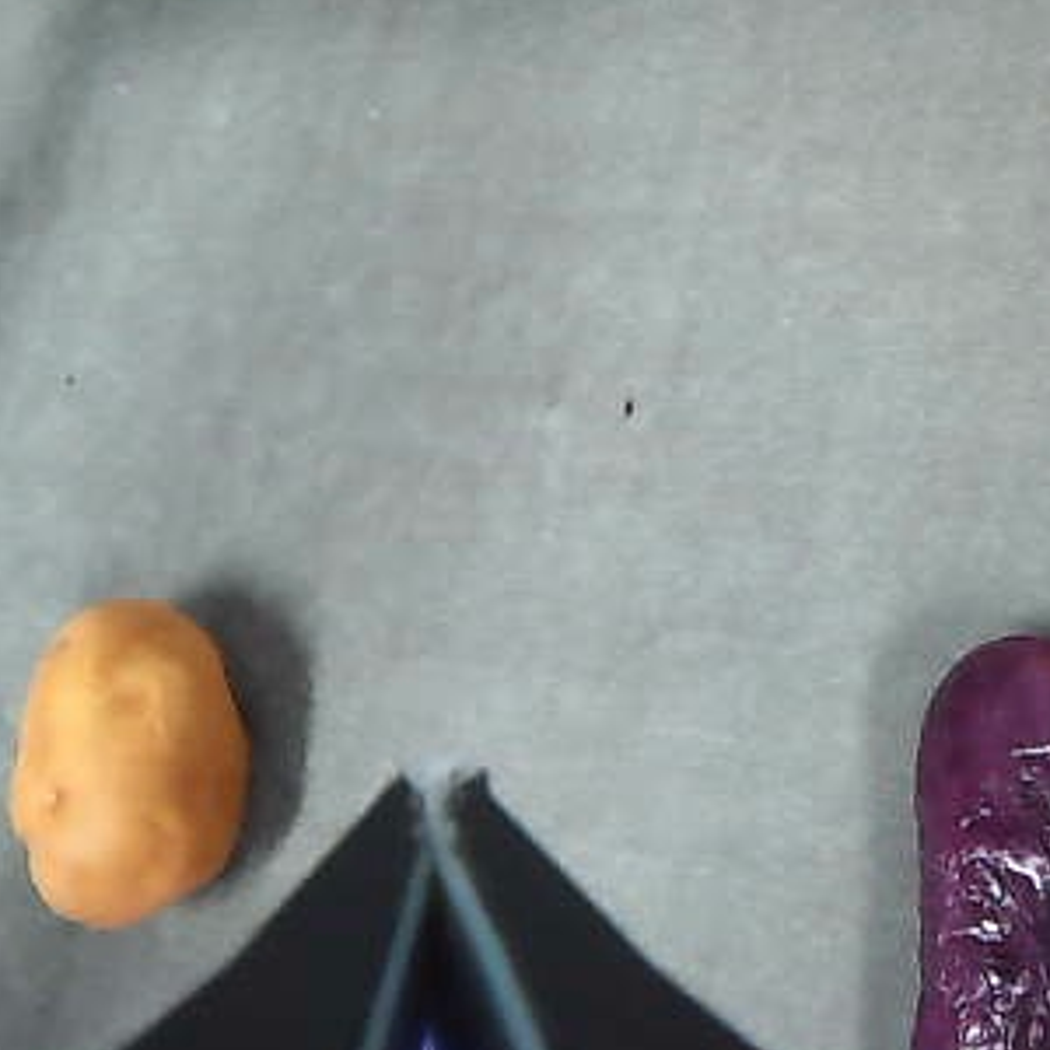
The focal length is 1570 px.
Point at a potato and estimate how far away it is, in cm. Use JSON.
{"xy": [127, 792], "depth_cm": 42.1}
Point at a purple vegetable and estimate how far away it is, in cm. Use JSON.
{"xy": [1030, 792], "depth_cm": 31.7}
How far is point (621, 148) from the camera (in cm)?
46.5
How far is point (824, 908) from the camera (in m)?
0.373
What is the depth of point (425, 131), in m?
0.505
